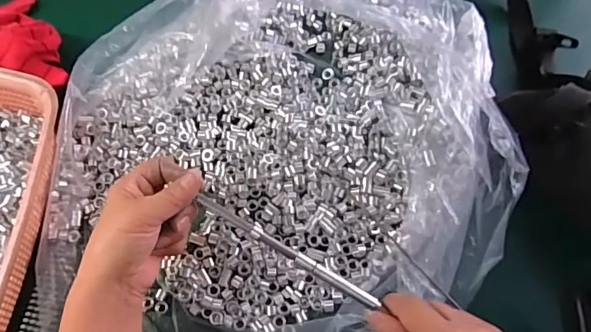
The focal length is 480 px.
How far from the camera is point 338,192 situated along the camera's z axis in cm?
48.4

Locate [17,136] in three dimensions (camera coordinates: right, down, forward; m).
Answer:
(-0.294, -0.031, 0.479)

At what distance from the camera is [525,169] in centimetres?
44.0

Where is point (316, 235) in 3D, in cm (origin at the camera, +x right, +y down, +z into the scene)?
(1.9, 6.8, 46.9)

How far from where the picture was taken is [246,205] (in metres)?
0.484

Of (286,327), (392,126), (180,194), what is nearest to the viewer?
(180,194)

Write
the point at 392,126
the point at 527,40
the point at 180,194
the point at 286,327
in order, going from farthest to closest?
the point at 527,40 → the point at 392,126 → the point at 286,327 → the point at 180,194

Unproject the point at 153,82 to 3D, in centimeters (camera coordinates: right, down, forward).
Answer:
(-15.6, -9.1, 51.7)

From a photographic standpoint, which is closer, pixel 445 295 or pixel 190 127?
pixel 445 295

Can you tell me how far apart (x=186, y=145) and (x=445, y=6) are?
0.298 m

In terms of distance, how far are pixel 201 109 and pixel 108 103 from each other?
10.0cm

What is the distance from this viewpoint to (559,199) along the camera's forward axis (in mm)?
481

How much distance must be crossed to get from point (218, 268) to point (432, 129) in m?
0.247

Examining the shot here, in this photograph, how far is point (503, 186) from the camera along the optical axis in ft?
1.422

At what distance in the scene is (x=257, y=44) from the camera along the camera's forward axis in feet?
1.791

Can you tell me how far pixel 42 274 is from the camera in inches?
17.23

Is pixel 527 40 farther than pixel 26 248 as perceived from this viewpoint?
Yes

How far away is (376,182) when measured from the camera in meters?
0.488

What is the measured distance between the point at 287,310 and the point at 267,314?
20 mm

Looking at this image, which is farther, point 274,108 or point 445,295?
point 274,108

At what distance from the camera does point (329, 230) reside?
0.470 meters

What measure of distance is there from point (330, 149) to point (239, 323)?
0.196 m

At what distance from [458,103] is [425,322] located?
0.668 ft
